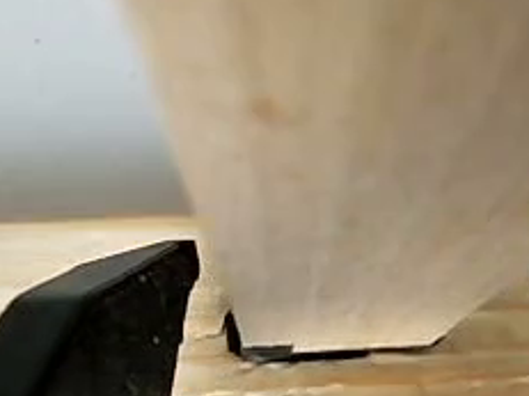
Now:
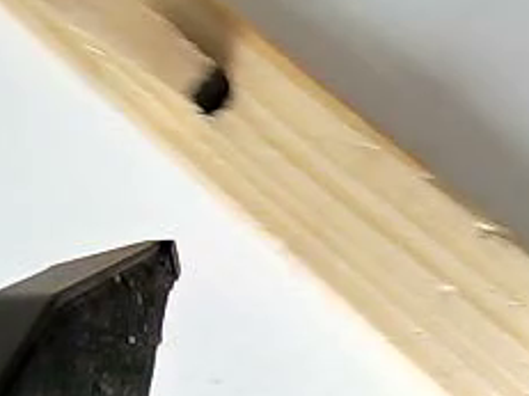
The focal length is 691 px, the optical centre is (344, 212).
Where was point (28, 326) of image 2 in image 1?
on the gripper
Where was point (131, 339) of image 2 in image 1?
on the gripper
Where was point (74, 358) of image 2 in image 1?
on the gripper
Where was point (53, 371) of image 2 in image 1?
on the gripper
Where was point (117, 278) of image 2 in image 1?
on the gripper
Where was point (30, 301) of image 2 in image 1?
on the gripper
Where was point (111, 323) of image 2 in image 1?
on the gripper
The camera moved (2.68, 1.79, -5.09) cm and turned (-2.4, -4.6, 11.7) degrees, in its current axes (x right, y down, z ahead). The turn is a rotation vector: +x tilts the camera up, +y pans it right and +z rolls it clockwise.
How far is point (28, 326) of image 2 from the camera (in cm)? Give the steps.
Same point in image 1: it moves with the camera, so can't triangulate
Depth: about 6.7 cm
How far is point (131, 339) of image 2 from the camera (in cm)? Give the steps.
Same point in image 1: it moves with the camera, so can't triangulate
Depth: about 8.7 cm
